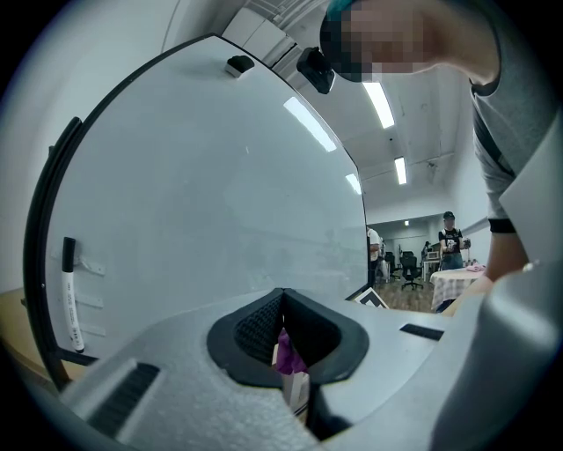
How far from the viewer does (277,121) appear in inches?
13.00

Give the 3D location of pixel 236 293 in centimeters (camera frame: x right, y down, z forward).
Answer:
(-7.6, 11.8, 19.8)

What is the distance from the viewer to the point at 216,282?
7.11 inches

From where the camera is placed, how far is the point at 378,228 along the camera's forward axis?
4.447 m

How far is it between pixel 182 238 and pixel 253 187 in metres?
0.154

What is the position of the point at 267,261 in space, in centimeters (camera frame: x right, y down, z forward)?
(-2.8, 7.6, 25.2)

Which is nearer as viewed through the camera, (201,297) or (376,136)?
(201,297)

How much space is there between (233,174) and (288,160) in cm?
17.6

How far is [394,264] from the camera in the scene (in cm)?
372.3

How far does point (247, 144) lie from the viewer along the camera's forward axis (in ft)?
0.826

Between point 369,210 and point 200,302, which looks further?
point 369,210

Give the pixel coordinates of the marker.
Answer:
(71, 291)

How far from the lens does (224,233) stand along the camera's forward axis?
7.93 inches

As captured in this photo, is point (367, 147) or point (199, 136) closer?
point (199, 136)

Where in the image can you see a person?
[451,242]

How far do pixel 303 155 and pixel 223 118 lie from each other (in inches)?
10.20

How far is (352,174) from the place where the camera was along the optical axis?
77.8 cm

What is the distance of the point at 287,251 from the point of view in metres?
0.291

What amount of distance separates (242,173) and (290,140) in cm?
21.9
